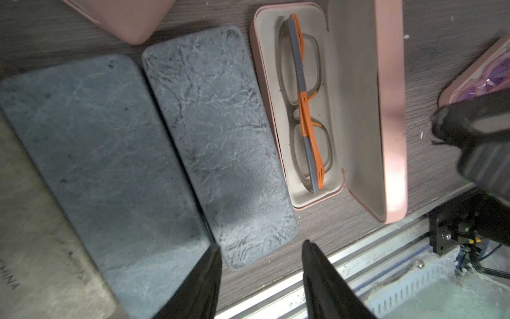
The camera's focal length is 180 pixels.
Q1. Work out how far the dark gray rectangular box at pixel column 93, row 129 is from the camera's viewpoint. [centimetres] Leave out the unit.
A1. 9.6

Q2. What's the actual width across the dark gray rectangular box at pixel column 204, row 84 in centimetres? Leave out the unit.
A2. 6.2

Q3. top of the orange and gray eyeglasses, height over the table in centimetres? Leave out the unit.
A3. 2.4

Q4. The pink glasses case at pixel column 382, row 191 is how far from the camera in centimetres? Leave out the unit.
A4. 11.7

